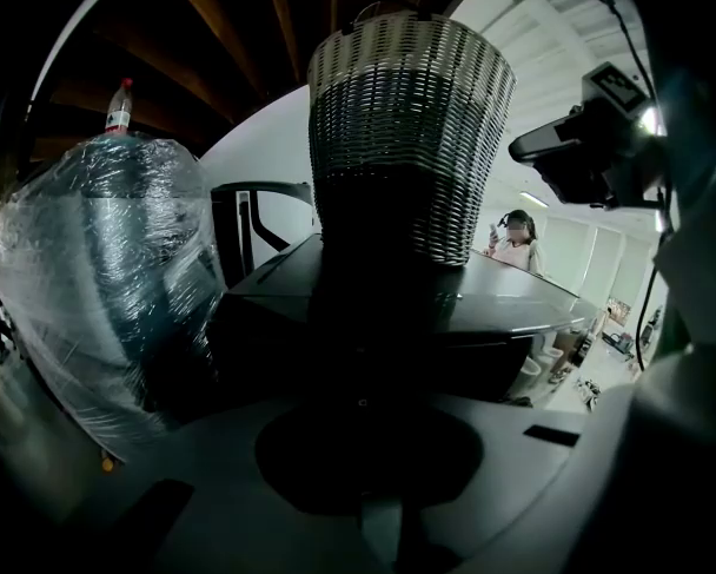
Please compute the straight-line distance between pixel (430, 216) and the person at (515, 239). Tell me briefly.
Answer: About 154.4 centimeters.
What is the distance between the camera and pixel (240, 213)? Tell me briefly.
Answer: Maybe 80.2 centimeters.
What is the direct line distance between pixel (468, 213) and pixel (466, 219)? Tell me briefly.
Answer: It comes to 1.0 centimeters.
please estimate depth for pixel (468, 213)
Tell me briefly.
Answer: Looks like 25.4 centimeters.
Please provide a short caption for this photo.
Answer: Wide-angle view of a woven basket indoors
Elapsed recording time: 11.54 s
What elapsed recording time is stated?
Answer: The stated elapsed recording time is 11.54 s.
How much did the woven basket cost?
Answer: The price of the basket cannot be determined from the photo.
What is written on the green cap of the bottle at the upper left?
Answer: The cap is red, not green.
